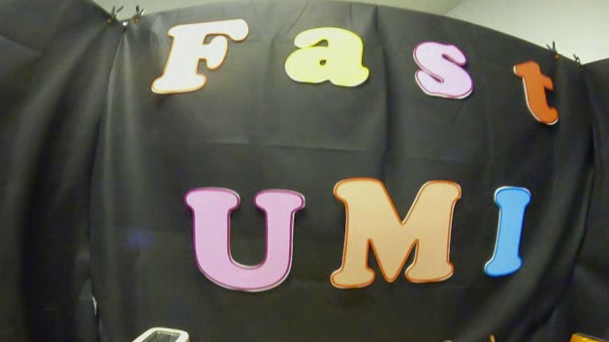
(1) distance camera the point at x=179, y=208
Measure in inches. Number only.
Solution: 29.2
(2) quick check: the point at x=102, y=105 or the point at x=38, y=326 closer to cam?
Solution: point at x=38, y=326
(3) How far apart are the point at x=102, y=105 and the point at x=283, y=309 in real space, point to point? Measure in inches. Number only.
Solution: 34.4
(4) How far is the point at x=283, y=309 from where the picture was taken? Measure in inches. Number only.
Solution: 28.0
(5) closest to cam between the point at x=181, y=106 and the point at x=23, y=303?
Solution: point at x=23, y=303
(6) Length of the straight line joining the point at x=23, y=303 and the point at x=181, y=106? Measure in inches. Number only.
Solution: 28.0
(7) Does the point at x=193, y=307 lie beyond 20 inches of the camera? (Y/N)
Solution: Y.
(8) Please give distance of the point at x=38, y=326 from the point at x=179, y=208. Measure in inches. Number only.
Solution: 21.0
